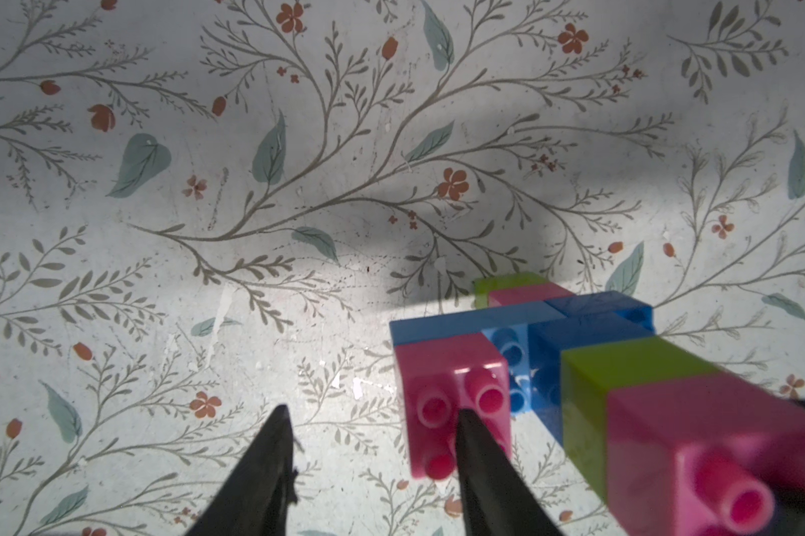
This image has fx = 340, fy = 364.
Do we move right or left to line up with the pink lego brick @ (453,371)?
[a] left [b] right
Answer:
[b]
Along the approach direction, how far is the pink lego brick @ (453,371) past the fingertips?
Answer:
0.3 in
